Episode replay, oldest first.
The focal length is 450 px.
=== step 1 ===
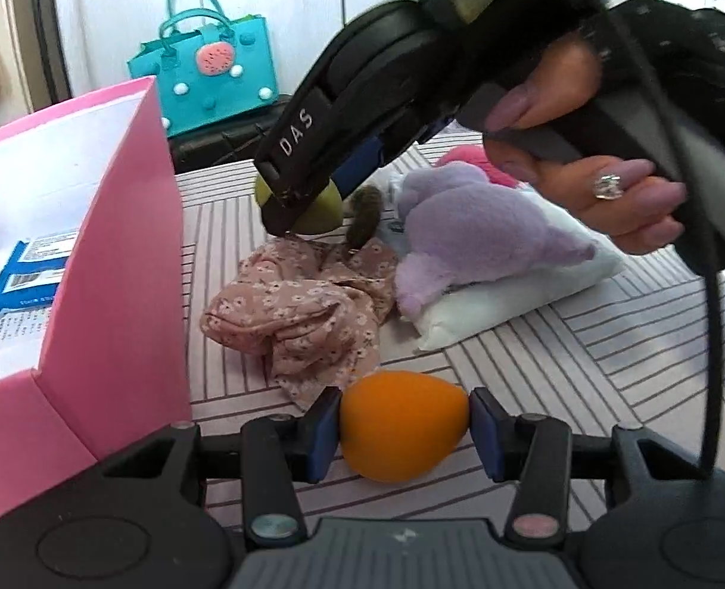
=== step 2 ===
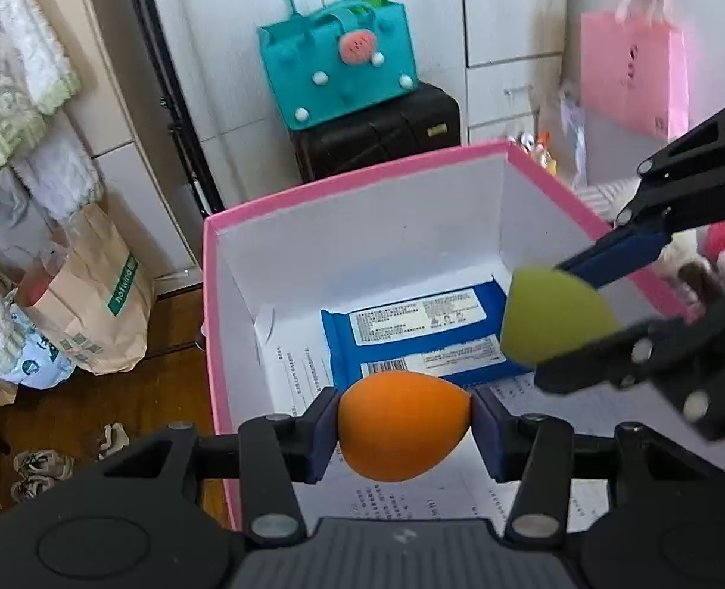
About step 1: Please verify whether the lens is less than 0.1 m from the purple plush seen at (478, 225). No.
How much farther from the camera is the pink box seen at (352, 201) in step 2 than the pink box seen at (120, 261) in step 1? 0.129 m.
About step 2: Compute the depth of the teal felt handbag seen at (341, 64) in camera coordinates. 0.737 m.
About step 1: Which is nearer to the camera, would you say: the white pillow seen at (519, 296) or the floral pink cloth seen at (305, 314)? The floral pink cloth.
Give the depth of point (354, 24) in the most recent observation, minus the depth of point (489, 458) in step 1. 0.588 m.
